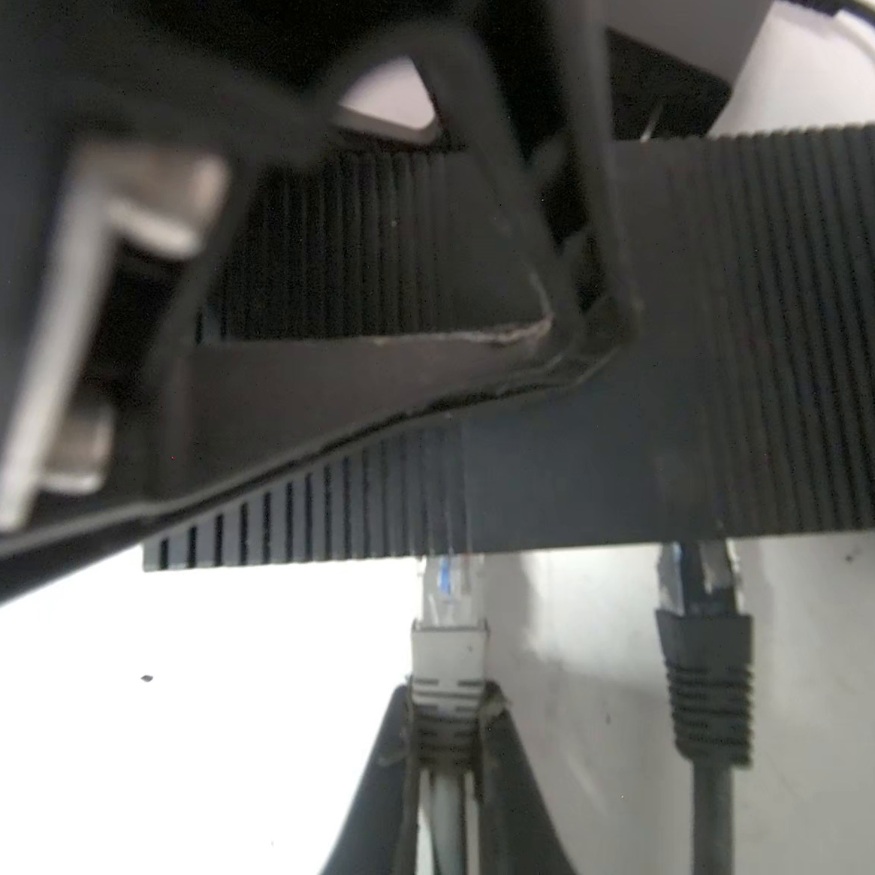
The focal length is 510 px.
### Quick sanity check: is the black switch located at (x=821, y=325) closer than 40 mm to the end effector tips? (Y/N)
N

### whats the distance gripper tips -> the grey plug located at (x=449, y=637)
Roughly is fine. Tell me briefly.
Estimated at 19 mm.

